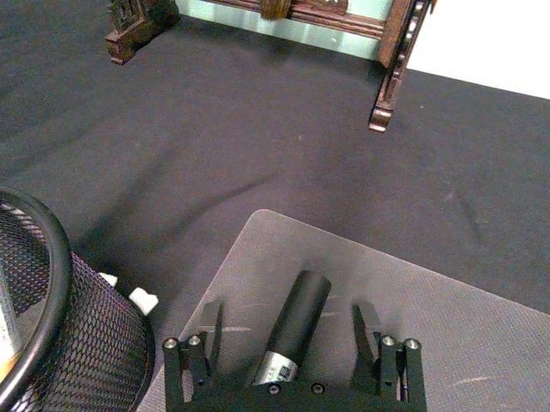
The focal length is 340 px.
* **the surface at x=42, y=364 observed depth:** 0.088m
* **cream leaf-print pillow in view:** no
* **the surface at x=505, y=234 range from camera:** 0.214m
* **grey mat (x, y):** x=447, y=343
